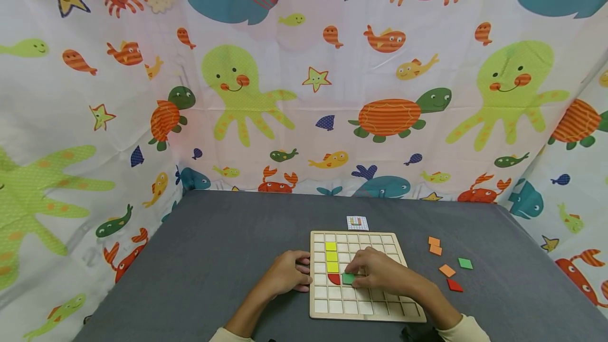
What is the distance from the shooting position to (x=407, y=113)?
1.857 feet

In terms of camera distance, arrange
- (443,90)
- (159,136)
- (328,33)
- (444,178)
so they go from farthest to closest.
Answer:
(444,178) > (159,136) > (443,90) > (328,33)

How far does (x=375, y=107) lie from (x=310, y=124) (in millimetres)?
166

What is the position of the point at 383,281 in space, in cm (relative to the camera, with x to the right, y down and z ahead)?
(14.7, 22.4, 42.0)

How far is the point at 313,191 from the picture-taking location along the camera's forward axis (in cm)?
75.2

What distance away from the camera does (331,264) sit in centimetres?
54.0

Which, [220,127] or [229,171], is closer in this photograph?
[220,127]

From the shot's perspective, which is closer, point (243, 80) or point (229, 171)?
point (243, 80)

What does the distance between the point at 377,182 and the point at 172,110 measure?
0.635 metres

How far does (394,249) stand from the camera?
573mm

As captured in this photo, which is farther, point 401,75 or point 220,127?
point 220,127

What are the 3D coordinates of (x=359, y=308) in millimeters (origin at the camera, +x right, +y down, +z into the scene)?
(113, 304, 460)

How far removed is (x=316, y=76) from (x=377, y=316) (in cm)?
57.0

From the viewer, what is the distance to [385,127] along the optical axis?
0.595 m

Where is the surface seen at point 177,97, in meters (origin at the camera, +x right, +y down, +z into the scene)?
(-0.326, -0.212, 0.602)

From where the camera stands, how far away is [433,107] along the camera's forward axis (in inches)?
21.58

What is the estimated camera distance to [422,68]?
1.644ft

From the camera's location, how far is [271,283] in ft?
1.347

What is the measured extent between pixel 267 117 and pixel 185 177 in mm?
416

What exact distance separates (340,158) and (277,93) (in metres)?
0.261

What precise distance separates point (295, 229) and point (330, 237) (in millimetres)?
98

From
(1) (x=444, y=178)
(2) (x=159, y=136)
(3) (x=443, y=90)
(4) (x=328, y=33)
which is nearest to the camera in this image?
(4) (x=328, y=33)

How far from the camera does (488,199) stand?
71.1cm
